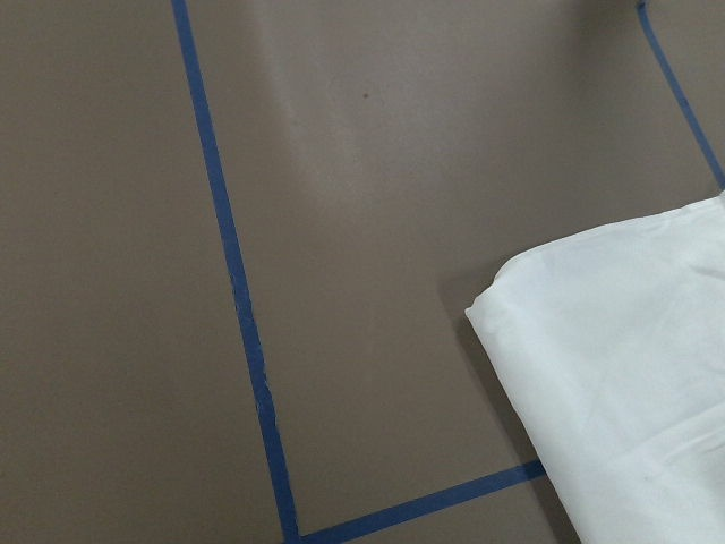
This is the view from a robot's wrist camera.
**Question:** Report the depth value at point <440, 161>. Use meters. Number only.
**Answer:** 0.392

**Question:** How much more depth does point <704, 203> have than point <324, 230>, in meters? Number only.
**Answer:** 0.062

**Question:** From the camera, how far is point <531, 374>, in meters? Number only.
**Answer:** 0.348

**Question:** How far away from the viewer does point <267, 83> sit, in meters? Number only.
**Answer:** 0.388

**Question:** camera to point <116, 306> distance pls
Use meters. Number only.
**Answer:** 0.320

**Question:** Point <173, 126> is how far from the camera, in meters? Number only.
**Answer:** 0.365

**Question:** Tell me how far it is between point <173, 126> and point <704, 203>. Use meters. Number only.
**Answer:** 0.411

